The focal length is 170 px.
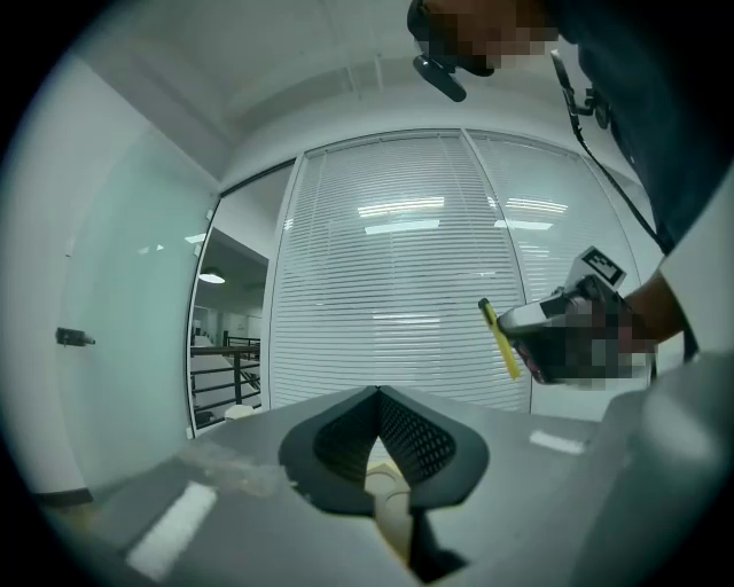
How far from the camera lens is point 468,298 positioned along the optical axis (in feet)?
2.074

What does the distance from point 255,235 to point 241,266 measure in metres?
1.027

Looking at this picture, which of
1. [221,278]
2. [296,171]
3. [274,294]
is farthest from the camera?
[221,278]

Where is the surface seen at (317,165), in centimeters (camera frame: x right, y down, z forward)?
(-35.8, -86.0, 96.4)

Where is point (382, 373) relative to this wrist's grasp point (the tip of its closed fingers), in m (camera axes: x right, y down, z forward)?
(0.035, 0.246, 0.520)

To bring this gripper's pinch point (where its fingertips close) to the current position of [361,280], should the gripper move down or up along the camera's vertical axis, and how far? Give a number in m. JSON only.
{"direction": "up", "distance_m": 0.117}

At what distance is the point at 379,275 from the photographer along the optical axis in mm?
720

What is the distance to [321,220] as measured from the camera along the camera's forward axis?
836 mm

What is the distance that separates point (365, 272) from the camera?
0.734 meters

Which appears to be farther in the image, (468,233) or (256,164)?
(256,164)

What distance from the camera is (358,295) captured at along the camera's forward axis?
0.717 metres

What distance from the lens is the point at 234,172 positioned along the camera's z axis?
1.170 metres

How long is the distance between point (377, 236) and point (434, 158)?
0.610 m

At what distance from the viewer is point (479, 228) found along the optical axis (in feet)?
2.231

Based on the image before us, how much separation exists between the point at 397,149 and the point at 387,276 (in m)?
0.837

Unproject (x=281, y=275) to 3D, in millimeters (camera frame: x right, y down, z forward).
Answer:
(-439, -96, 790)

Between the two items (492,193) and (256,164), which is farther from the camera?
(256,164)

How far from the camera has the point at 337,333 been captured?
69.4 cm

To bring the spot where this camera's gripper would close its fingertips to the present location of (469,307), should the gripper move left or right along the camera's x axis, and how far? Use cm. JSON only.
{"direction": "right", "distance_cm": 37.6}

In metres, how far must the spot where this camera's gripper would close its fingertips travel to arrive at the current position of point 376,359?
0.570

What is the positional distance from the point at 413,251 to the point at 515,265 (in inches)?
17.84

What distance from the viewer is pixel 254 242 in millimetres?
1857

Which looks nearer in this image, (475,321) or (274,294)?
(475,321)

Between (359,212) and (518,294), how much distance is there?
811 mm

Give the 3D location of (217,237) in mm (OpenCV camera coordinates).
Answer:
(-1709, -639, 1502)

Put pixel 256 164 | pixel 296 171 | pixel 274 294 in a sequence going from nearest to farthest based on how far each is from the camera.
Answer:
pixel 274 294 → pixel 296 171 → pixel 256 164

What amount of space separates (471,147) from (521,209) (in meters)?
0.488
